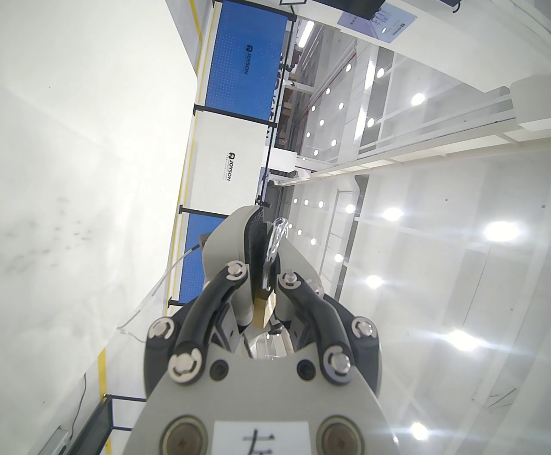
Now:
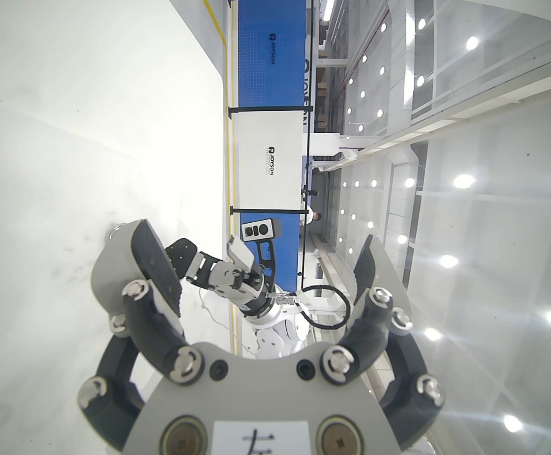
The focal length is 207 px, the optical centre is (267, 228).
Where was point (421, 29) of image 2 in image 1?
[379, 77]
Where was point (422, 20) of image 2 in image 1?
[382, 69]
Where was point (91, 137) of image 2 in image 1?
[59, 118]
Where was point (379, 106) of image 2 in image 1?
[333, 136]
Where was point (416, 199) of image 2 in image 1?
[354, 224]
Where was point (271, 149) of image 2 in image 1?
[231, 155]
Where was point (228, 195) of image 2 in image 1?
[181, 193]
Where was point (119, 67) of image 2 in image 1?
[101, 52]
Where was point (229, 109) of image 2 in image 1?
[194, 106]
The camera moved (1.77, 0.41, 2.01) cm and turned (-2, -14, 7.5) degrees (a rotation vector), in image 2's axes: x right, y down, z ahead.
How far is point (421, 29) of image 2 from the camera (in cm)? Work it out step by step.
Same point in image 1: (379, 77)
Lens distortion: too large to triangulate
Estimated depth: about 662.5 cm
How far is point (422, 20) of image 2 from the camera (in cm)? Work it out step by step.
Same point in image 1: (382, 69)
Lens distortion: too large to triangulate
Estimated depth: about 647.3 cm
